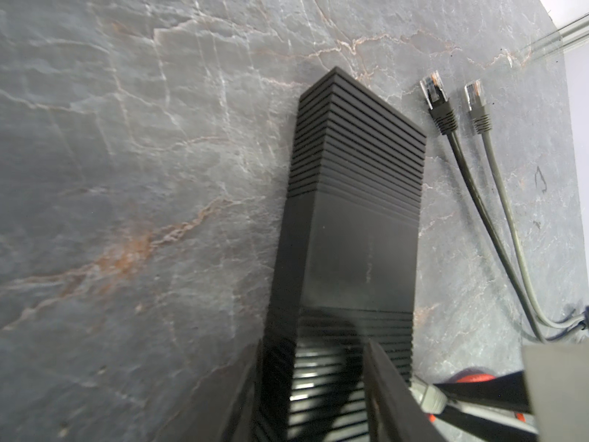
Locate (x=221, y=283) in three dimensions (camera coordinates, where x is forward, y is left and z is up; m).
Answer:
(0.098, 0.028, -0.023)

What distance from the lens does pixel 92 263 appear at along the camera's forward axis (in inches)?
3.15

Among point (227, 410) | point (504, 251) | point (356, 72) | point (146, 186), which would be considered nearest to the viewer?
point (227, 410)

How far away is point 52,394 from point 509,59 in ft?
1.48

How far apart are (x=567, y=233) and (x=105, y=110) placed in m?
0.57

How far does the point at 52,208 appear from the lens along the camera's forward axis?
7.6 cm

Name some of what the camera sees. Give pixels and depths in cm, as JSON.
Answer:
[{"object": "grey table", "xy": [103, 192], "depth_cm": 8.2}, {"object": "switch", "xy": [352, 214], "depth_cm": 10.1}]

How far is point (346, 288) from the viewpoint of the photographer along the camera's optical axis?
0.320ft

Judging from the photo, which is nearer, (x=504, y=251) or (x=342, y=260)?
(x=342, y=260)

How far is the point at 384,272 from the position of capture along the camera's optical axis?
108mm

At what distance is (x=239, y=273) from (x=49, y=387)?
59 mm

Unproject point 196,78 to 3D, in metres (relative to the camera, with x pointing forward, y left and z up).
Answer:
(0.099, 0.038, 0.052)

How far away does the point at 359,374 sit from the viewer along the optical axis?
9.7cm

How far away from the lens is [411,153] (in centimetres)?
12.1

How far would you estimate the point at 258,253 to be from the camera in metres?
0.11

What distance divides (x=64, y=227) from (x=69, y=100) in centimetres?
3.6

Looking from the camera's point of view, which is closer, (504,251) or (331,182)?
(331,182)

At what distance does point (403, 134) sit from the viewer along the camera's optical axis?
118 mm
